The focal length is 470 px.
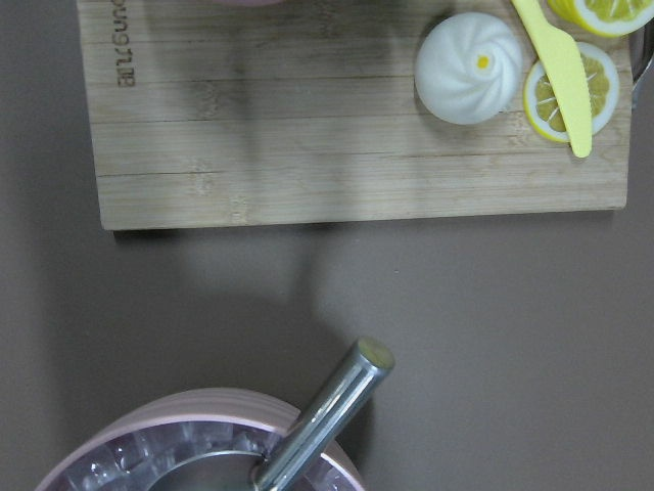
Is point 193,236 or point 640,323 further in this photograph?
point 640,323

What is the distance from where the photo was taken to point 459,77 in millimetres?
249

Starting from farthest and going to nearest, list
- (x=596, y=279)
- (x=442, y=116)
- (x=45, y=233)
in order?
(x=596, y=279)
(x=45, y=233)
(x=442, y=116)

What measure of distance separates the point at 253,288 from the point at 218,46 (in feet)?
0.485

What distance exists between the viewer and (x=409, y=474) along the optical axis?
0.337 meters

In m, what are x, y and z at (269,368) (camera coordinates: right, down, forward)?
(-0.040, 0.084, 0.319)

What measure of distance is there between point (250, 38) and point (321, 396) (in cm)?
19.9

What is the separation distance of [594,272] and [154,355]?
0.298 m

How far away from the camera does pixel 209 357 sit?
1.035 feet

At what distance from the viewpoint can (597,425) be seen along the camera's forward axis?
0.337m

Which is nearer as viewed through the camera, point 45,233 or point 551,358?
point 45,233

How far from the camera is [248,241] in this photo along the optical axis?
30.3 cm

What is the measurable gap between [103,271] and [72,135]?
0.281 ft

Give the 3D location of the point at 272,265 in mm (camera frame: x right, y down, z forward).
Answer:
(-36, 14, 306)

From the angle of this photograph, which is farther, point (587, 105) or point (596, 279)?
point (596, 279)

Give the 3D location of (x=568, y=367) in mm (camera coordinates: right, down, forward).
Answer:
(167, 86, 328)

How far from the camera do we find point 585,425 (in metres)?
0.337

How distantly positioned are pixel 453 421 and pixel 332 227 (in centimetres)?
16.2

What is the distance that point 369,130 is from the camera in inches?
11.10

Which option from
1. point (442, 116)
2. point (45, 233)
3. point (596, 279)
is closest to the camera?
point (442, 116)

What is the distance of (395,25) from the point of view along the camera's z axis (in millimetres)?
273

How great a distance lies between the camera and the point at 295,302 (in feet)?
1.021
